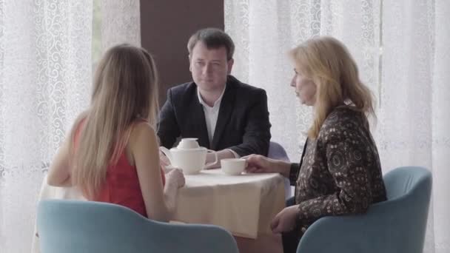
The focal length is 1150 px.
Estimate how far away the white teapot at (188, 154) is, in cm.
391.6
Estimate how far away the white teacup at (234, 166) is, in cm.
390.4
